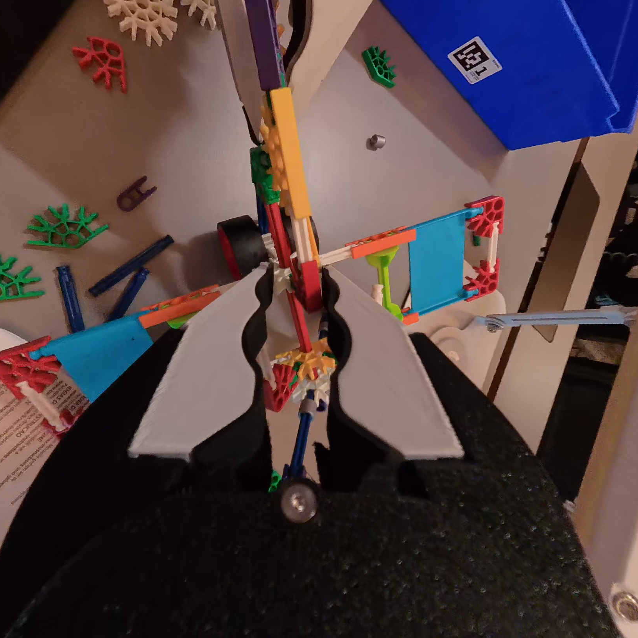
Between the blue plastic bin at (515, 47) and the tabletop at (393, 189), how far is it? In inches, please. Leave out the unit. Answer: 5.5
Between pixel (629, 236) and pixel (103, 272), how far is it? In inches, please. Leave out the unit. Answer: 100.0
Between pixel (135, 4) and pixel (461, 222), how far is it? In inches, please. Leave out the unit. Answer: 8.7
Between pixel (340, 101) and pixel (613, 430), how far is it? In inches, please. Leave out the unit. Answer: 11.4
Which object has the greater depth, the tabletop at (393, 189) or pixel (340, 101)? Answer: tabletop at (393, 189)
